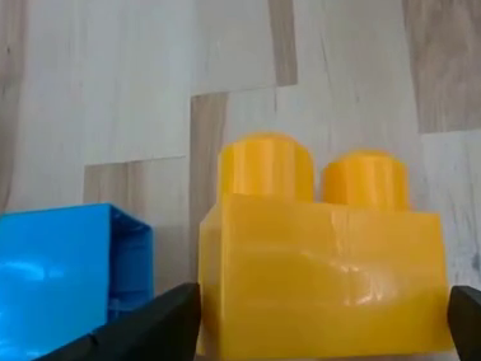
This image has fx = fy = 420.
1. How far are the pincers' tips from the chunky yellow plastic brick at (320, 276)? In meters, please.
0.008 meters
